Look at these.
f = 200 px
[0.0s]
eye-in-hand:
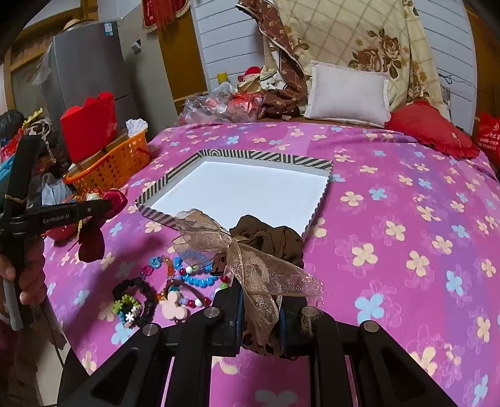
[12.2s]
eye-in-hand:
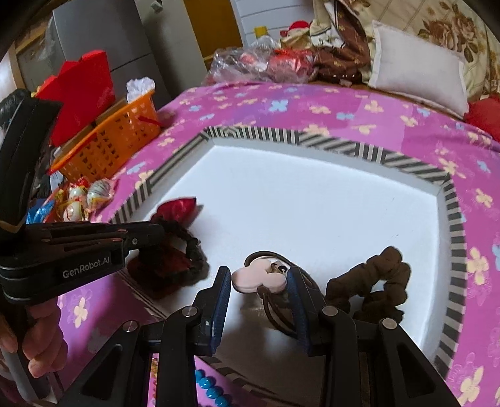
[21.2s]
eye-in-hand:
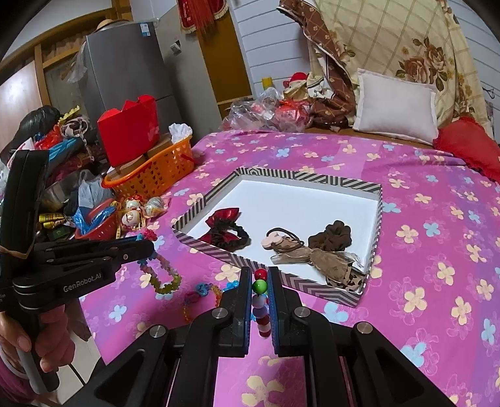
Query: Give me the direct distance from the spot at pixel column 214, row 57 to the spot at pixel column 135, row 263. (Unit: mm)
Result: 1433
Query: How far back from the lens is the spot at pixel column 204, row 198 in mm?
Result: 413
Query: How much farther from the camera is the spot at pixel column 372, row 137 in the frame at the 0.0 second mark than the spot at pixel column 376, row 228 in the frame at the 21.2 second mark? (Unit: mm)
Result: 225
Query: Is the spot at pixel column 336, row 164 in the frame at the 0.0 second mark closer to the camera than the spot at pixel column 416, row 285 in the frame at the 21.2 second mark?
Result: no
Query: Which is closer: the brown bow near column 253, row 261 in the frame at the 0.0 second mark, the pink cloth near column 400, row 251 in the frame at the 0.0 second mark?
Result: brown bow
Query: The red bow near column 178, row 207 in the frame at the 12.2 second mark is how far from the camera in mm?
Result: 206
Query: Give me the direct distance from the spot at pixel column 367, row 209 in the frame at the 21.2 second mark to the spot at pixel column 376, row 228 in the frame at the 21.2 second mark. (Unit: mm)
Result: 72
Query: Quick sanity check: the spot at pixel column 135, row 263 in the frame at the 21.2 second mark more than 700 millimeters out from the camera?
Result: no
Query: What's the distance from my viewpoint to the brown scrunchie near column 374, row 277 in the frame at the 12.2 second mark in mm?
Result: 107
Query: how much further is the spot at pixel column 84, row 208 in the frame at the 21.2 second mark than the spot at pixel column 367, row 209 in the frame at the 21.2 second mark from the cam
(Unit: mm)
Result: 164
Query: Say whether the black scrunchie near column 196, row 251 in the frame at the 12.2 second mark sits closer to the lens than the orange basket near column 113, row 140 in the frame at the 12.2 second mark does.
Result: yes
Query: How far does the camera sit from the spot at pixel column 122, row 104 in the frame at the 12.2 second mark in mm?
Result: 355
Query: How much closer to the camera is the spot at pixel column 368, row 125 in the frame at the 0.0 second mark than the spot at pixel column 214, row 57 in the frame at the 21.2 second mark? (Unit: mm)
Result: 442
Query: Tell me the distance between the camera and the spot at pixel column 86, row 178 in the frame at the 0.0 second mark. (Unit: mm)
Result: 429
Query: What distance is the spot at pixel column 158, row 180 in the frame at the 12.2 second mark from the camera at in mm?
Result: 246
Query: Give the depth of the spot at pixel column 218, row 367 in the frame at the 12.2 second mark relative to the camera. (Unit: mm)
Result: 82
